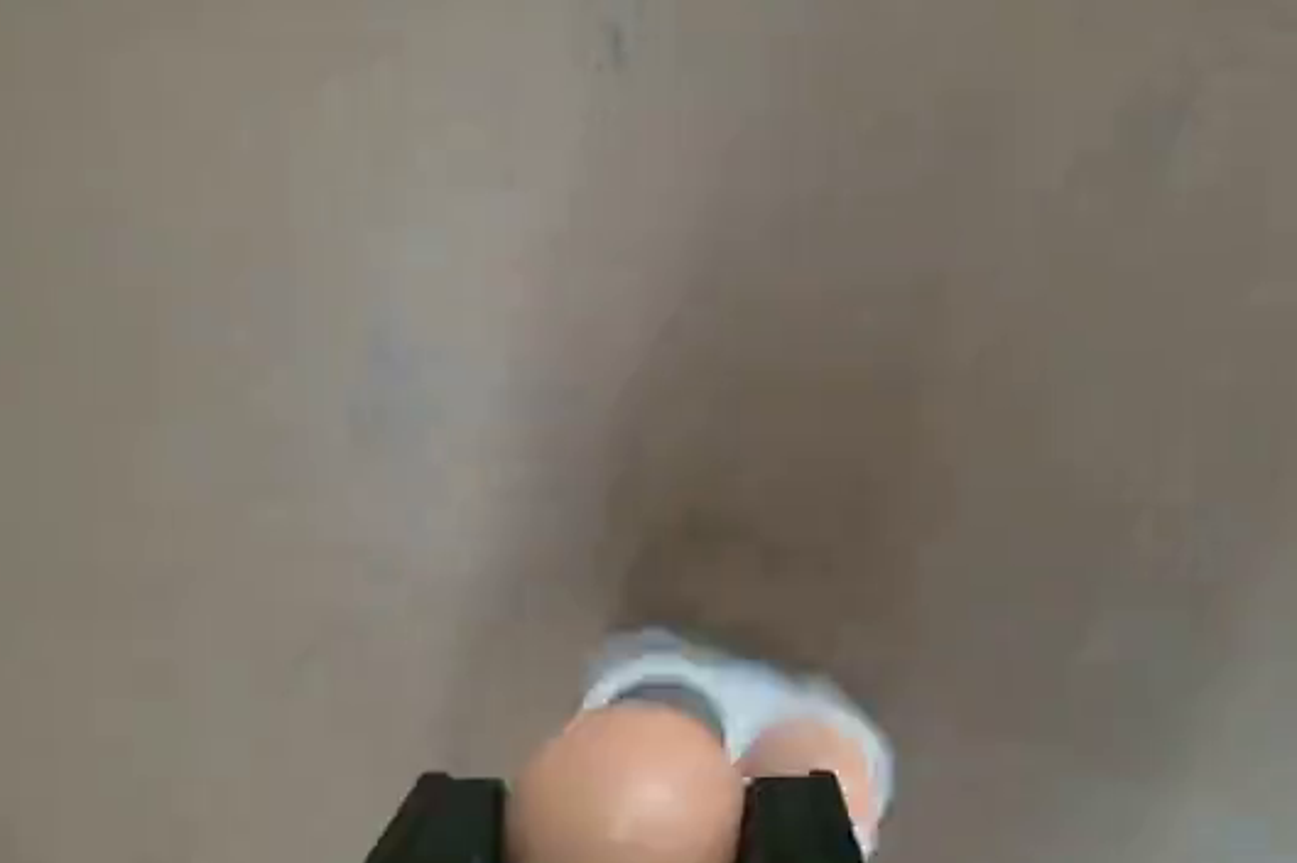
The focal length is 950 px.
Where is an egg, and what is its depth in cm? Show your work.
Pixel: (623, 807)
Edges: (508, 832), (736, 832)
Size in the image = 736 - 508 = 228 px
True size ≈ 3.1 cm
Depth = focal length · true size / size in the image = 950 · 3.1 / 228 = 12.9 cm
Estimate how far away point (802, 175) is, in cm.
30.2
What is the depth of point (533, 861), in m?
0.125
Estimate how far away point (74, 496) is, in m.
0.296
